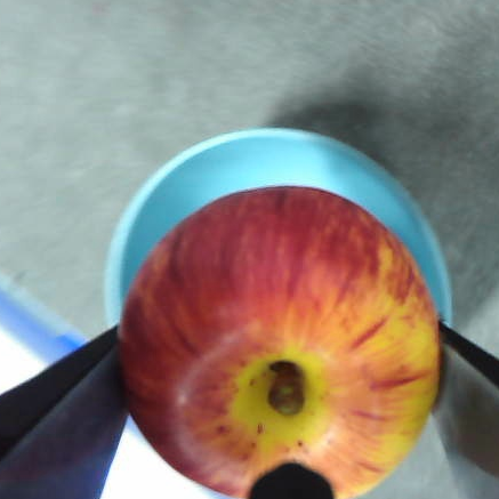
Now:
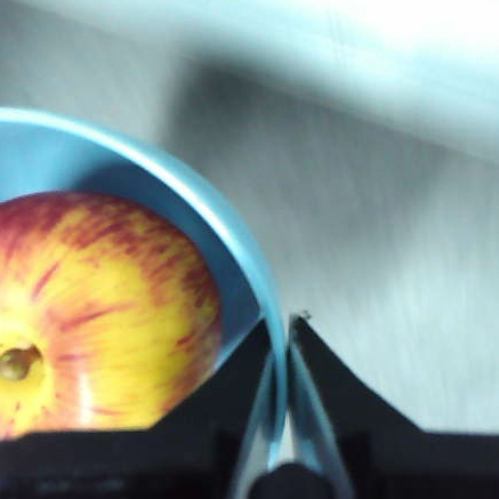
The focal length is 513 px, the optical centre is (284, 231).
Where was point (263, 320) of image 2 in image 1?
on the gripper
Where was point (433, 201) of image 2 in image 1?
out of view
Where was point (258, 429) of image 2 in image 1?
on the gripper
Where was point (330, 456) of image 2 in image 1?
on the gripper
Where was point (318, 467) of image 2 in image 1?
on the gripper
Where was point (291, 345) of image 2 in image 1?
on the gripper
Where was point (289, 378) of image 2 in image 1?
on the gripper
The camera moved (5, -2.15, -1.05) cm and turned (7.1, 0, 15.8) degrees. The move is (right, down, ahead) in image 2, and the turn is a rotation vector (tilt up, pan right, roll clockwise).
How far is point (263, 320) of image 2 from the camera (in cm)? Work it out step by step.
Same point in image 1: it moves with the camera, so can't triangulate
Depth: about 12.5 cm
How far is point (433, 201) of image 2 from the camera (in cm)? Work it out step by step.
Same point in image 1: out of view, so can't triangulate
Depth: about 20.6 cm
